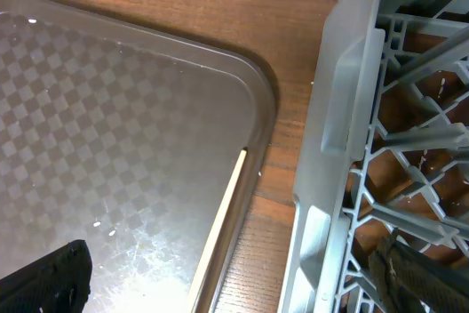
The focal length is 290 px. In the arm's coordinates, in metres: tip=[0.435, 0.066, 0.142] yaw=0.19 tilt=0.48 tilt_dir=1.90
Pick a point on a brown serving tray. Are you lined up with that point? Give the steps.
Brown serving tray: pixel (107, 114)
Spot straight below the gripper: (240, 209)
Error right in the picture ~ -0.115 m
Error up in the picture ~ 0.080 m
Picture right, in the arm's axes = (cos(yaw), sin(yaw)) = (cos(0.19), sin(0.19)) = (0.982, 0.189)
Picture up, in the arm's axes = (-sin(yaw), cos(yaw)) = (-0.189, 0.982)
Move = error right * picture right + error up * picture up = -0.115 * (0.982, 0.189) + 0.080 * (-0.189, 0.982) = (-0.128, 0.057) m
Goal = tip + move = (0.435, 0.066) + (-0.128, 0.057) = (0.307, 0.123) m
Length of the move = sqrt((-0.128)**2 + 0.057**2) = 0.140 m
Lined up (within 0.02 m)? 0.140 >= 0.02, so no
